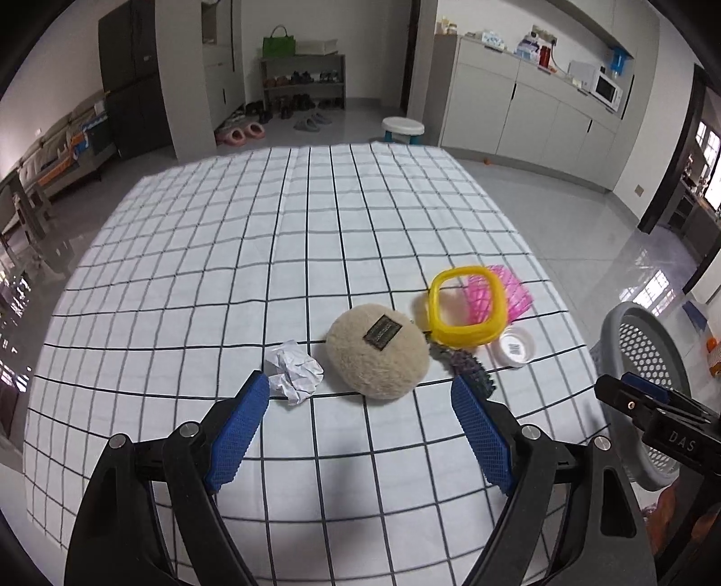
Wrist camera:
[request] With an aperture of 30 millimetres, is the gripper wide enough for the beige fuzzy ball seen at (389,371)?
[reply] No
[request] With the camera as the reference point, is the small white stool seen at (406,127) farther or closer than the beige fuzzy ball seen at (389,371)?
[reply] farther
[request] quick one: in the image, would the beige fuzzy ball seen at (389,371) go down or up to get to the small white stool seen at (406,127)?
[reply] up
